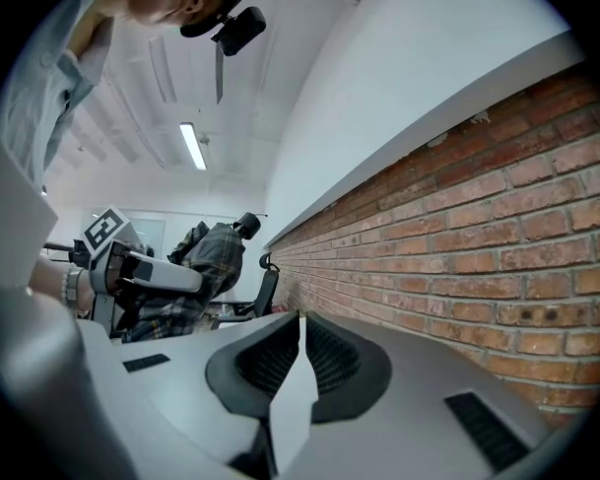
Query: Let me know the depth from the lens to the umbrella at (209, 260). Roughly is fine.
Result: approximately 16 cm
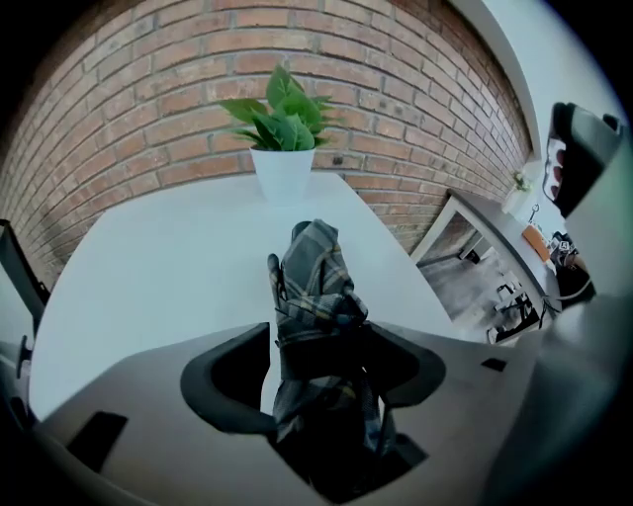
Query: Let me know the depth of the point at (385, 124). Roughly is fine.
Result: approximately 34 cm
